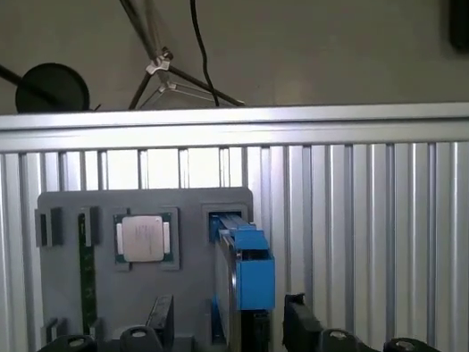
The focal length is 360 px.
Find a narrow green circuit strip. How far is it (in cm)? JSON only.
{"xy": [86, 250], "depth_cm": 32.3}
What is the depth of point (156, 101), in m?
1.07
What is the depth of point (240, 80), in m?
1.14
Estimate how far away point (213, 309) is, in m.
0.33
